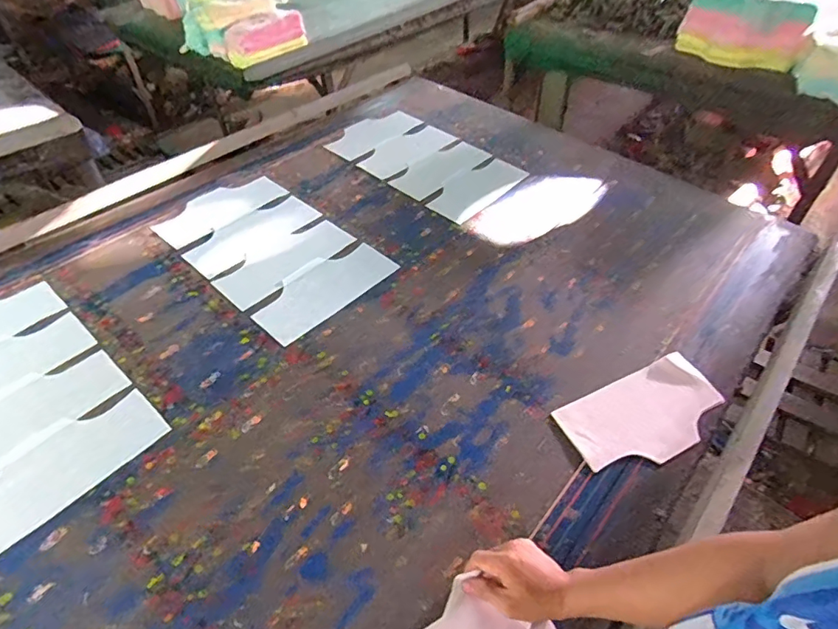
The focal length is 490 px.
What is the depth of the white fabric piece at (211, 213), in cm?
112.5
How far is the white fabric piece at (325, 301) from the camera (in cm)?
96.3
